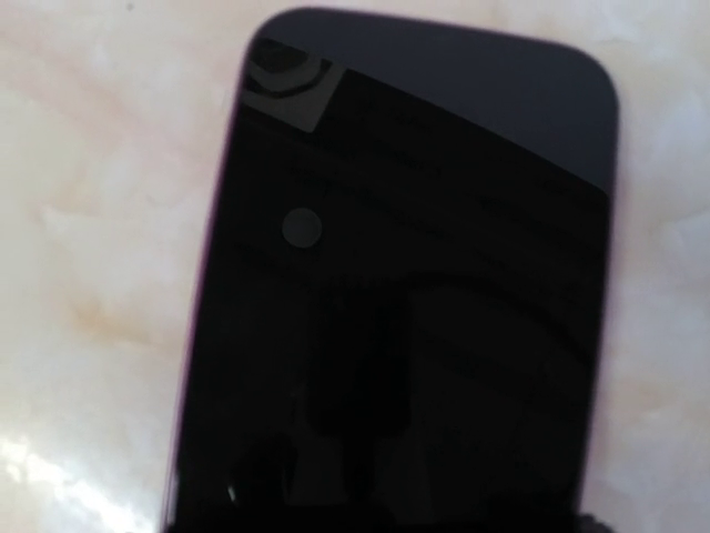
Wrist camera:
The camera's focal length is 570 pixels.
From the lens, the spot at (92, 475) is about four inches away.
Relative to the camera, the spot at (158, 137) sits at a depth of four inches.
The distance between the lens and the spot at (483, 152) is four inches.
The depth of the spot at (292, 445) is four inches.
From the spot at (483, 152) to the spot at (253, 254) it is two inches.
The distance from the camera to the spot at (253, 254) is four inches.
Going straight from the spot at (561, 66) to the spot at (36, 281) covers four inches.
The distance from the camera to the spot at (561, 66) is four inches.
